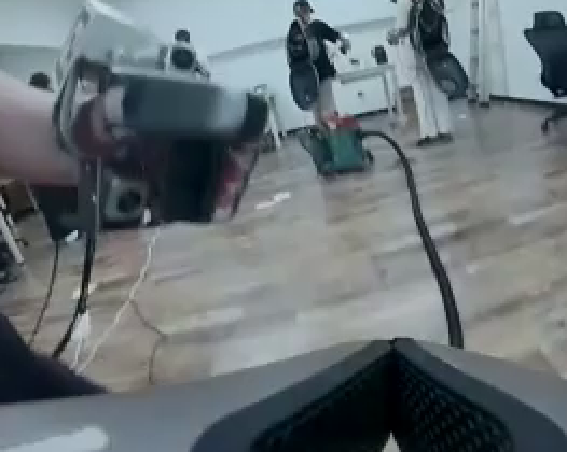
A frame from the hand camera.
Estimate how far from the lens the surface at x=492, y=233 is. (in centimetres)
117.0cm
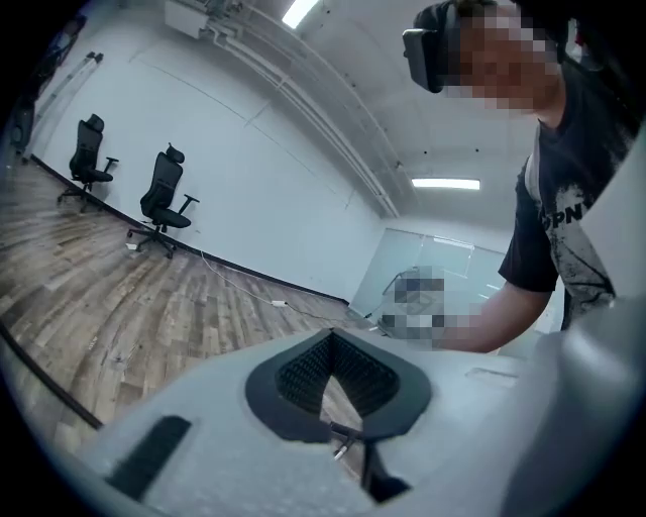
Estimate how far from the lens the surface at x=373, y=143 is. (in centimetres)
246.1cm
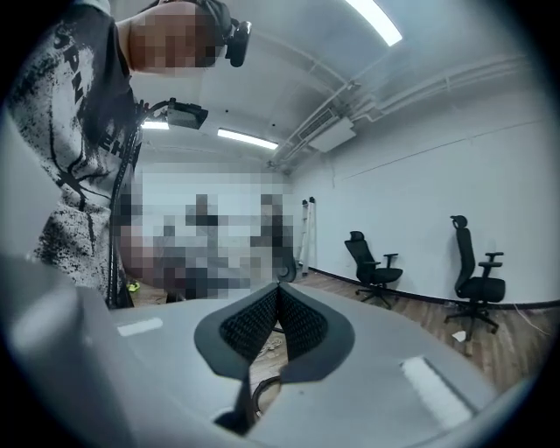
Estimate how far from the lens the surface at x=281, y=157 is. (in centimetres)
337.0cm
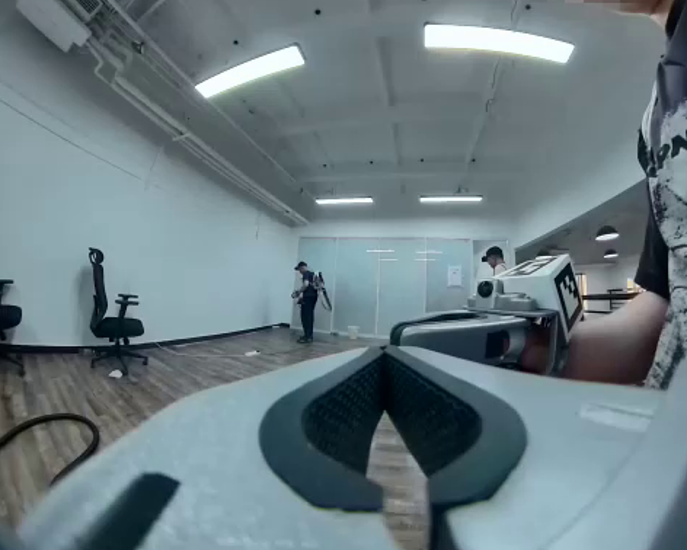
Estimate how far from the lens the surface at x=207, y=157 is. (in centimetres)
268.1cm
